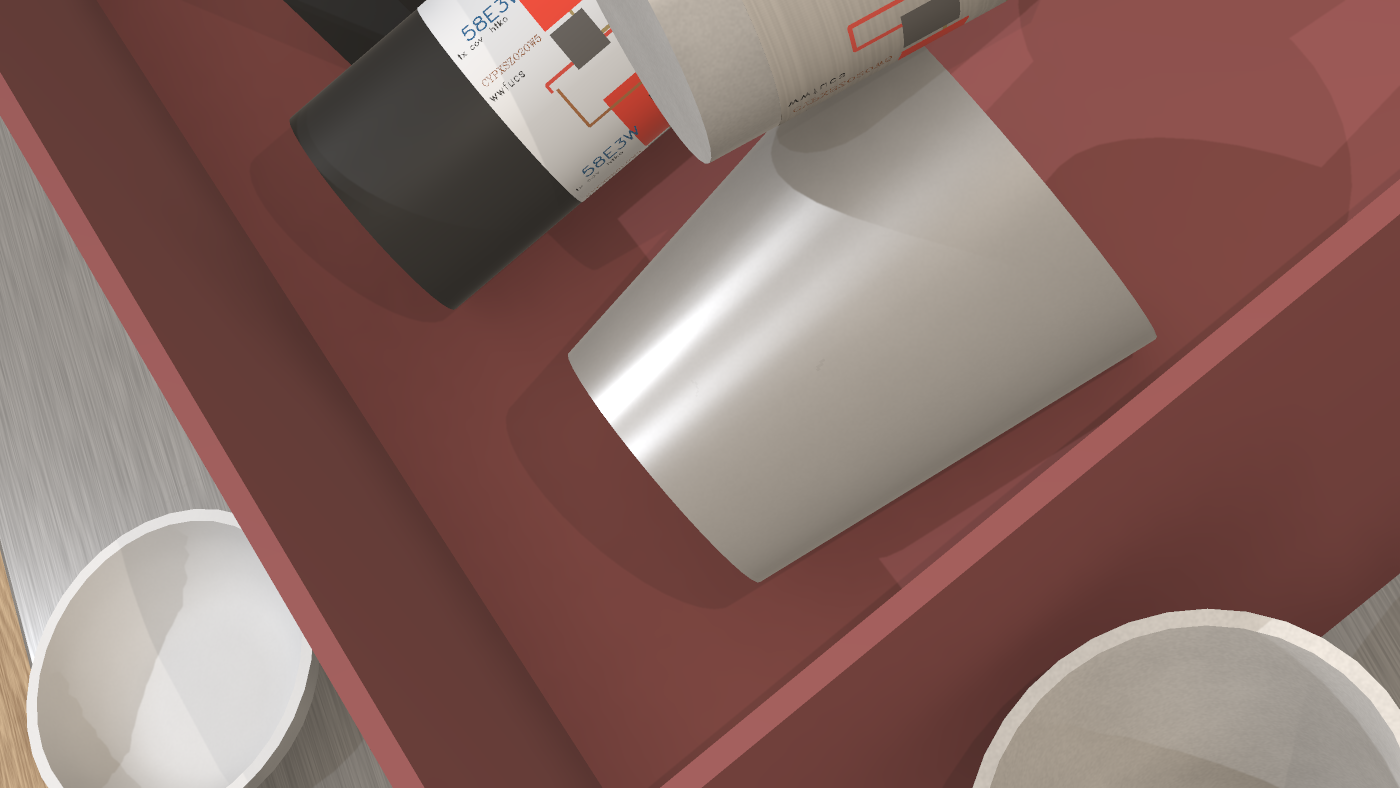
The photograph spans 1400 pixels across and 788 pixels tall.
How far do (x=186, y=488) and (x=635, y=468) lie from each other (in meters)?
0.128

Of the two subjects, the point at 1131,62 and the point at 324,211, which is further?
the point at 324,211

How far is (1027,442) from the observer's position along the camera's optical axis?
578 millimetres

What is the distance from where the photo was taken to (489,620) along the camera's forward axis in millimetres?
612

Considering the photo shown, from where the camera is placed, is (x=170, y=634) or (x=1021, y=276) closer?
(x=1021, y=276)

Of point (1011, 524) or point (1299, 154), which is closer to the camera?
point (1011, 524)

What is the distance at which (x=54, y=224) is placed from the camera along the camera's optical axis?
2.395 ft

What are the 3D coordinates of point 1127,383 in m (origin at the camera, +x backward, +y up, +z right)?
(-0.574, 0.002, 0.092)

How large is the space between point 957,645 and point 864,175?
0.106m

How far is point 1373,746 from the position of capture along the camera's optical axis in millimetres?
461

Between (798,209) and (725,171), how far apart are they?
0.118 metres

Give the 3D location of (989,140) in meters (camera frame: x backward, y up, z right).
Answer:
(-0.510, 0.048, 0.055)

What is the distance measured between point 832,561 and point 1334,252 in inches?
7.00

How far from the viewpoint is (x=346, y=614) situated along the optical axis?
50.7cm

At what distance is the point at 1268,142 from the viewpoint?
0.583 m

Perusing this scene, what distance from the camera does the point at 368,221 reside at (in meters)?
0.611

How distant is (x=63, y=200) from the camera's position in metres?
0.561
